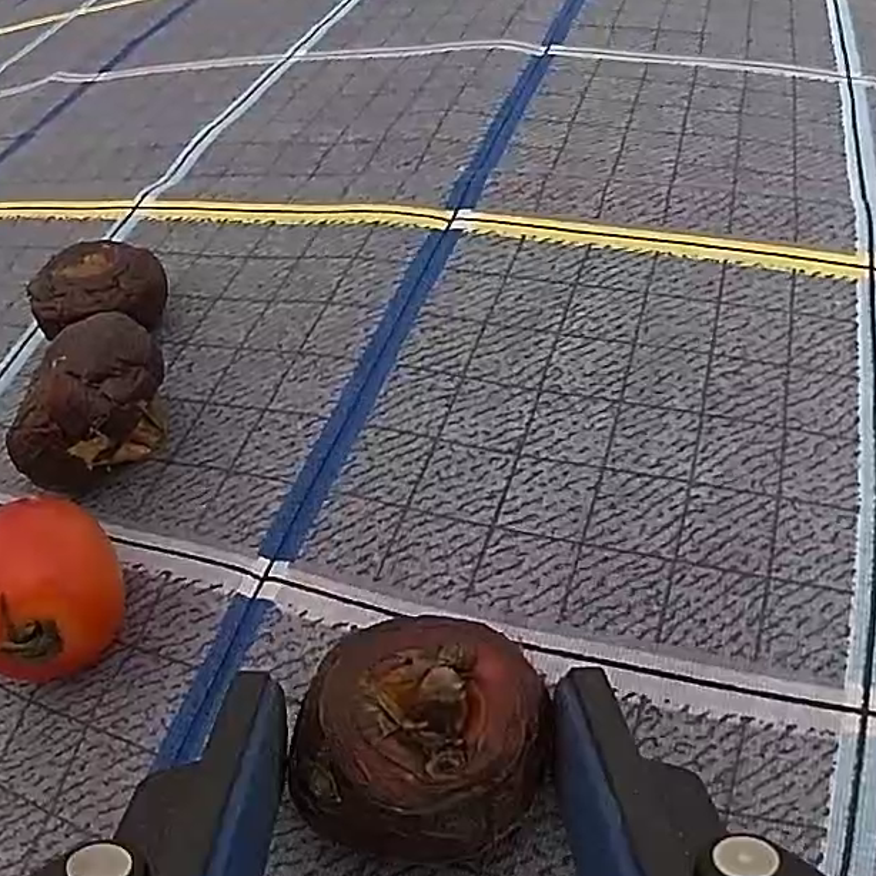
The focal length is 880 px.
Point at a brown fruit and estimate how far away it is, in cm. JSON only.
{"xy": [423, 736], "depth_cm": 10.7}
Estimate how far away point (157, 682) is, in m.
0.145
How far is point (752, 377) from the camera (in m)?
0.166
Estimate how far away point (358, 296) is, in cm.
20.3
